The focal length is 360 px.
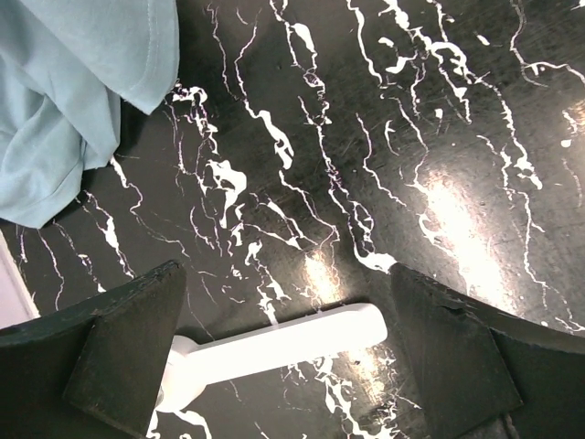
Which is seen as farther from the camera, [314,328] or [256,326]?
[256,326]

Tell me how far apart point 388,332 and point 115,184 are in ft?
0.890

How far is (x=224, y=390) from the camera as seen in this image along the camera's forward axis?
1.036ft

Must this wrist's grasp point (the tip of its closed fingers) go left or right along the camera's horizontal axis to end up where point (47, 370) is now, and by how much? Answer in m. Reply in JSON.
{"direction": "left", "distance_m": 0.042}

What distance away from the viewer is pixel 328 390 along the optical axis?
298 millimetres

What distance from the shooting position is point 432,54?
266 mm

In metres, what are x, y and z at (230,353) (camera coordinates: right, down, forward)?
(-0.051, 0.106, 0.288)

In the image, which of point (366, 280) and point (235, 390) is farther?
point (235, 390)

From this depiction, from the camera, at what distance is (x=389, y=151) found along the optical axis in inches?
10.88

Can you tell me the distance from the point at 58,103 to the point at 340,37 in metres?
0.227

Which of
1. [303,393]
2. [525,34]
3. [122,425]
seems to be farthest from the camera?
[303,393]

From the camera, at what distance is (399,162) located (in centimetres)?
27.5

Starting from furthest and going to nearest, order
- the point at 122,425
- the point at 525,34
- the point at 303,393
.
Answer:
the point at 303,393 > the point at 525,34 > the point at 122,425

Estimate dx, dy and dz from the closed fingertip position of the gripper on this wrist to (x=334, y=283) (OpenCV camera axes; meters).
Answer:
(0.035, 0.030, 0.142)

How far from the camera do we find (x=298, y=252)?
295 mm

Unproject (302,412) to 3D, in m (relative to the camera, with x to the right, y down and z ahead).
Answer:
(0.007, 0.162, 0.304)

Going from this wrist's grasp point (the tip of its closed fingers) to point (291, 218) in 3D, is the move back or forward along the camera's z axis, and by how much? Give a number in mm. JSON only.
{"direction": "forward", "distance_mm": 145}

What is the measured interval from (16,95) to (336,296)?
0.318 metres

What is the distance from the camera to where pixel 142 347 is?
4.04 inches

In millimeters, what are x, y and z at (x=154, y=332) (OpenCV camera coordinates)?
(-44, 35, 112)

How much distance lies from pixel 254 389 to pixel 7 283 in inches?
10.53

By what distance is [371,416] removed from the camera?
0.960ft

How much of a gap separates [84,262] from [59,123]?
128mm

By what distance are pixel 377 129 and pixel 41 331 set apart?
25.5 centimetres

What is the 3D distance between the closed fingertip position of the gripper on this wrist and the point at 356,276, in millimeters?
150

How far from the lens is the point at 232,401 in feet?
1.034

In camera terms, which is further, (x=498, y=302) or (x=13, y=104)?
(x=13, y=104)
